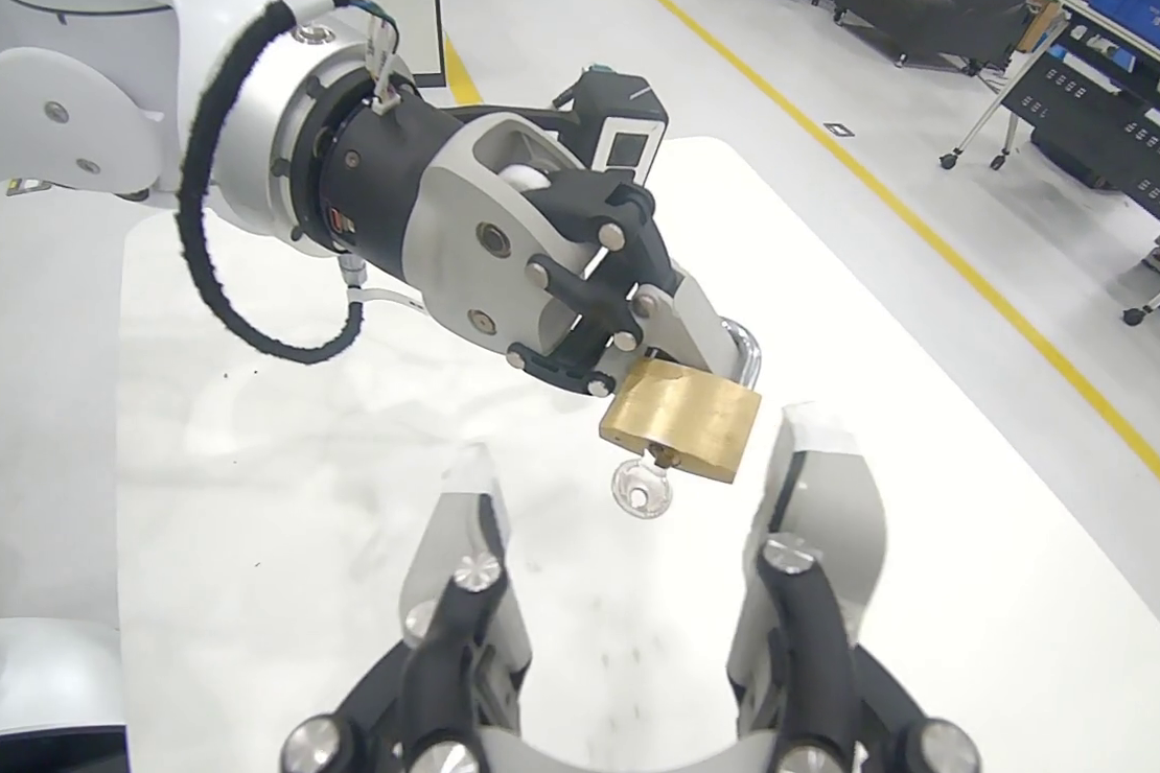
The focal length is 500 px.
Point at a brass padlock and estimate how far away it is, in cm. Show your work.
Position in the image: (681, 430)
Edge pixels: (616, 395), (747, 441)
Size in pixels = √((747 − 616)² + (441 − 395)²) = 139 px
True size ≈ 4.7 cm
Distance from the camera = focal length × true size / size in pixels = 500 × 4.7 / 139 = 16.9 cm
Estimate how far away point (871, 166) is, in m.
2.255
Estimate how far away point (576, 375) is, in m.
0.184
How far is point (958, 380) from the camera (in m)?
1.526
